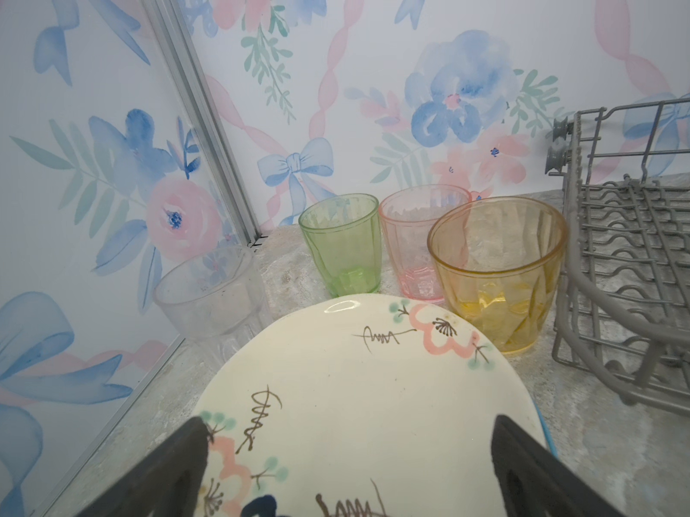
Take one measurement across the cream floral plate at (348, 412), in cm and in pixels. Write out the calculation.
True span: about 19.8 cm
Opposite edges: (196, 405), (533, 405)
Span in the image = 533 - 196 = 337 px
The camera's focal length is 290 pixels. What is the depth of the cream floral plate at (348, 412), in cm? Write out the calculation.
Depth = focal length * true span / span in the image = 290 * 19.8 / 337 = 17.0 cm
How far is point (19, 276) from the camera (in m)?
0.252
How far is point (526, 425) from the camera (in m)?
0.142
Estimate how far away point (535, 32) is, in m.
0.382
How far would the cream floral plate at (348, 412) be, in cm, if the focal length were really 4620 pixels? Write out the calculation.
Depth = focal length * true span / span in the image = 4620 * 19.8 / 337 = 271.4 cm
